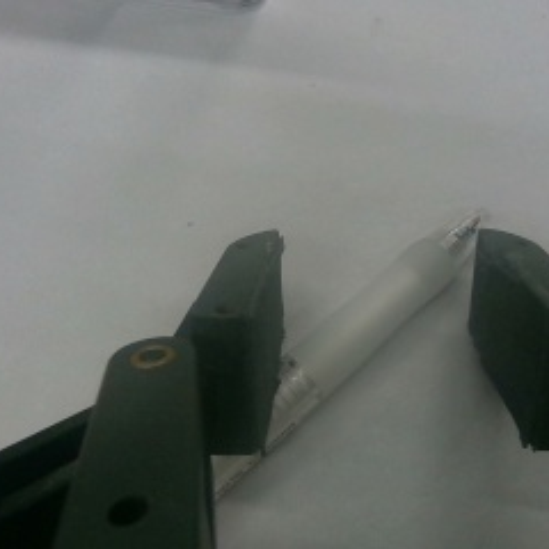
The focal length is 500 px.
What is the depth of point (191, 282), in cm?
11.2
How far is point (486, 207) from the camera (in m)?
0.120
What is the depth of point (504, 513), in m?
0.092
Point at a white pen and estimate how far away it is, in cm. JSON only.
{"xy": [344, 339], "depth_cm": 10.2}
